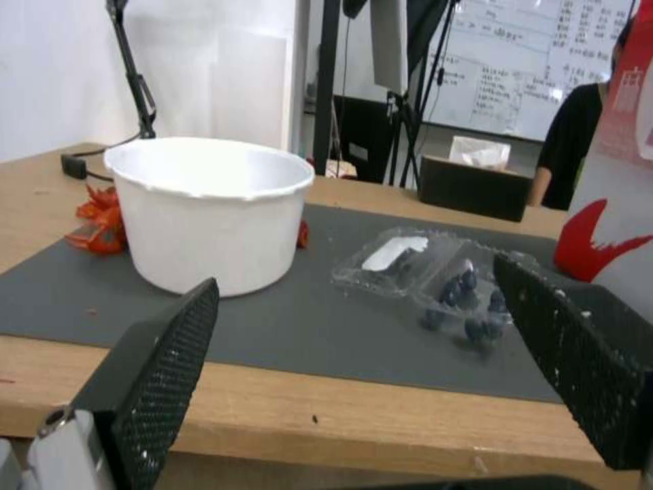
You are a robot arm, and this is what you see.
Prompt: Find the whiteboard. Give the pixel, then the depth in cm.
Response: (537,61), 244cm

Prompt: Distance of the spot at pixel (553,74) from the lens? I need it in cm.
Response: 247cm

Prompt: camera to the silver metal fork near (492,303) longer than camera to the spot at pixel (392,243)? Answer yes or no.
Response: I can't spot any silver metal fork.

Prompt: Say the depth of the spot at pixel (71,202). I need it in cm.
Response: 50cm

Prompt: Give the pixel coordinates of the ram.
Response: I can't spot any ram.

